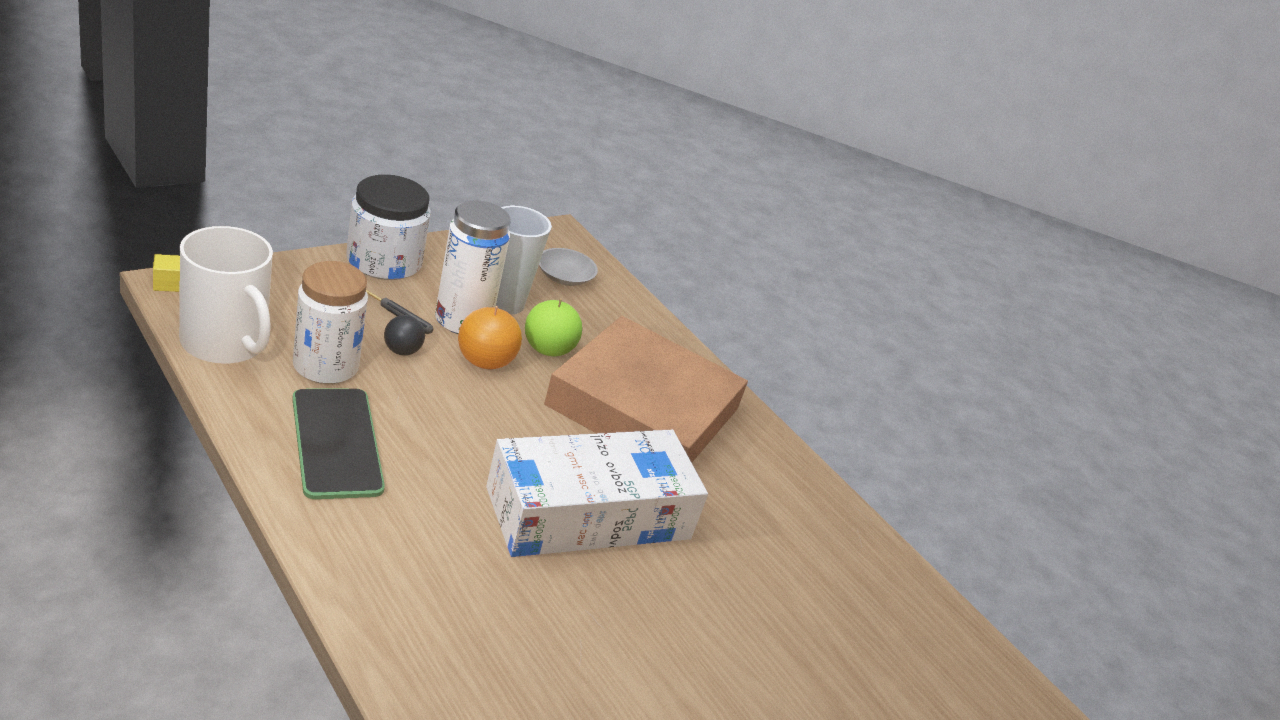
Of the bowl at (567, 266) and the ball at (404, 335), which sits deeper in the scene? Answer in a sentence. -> The bowl lies farther out.
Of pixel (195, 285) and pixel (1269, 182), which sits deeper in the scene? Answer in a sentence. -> Pixel (1269, 182) lies farther out.
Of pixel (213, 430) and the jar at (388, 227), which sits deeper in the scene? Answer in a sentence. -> The jar at (388, 227) lies farther out.
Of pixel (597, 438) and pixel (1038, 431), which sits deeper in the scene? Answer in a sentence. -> Pixel (1038, 431) lies farther out.
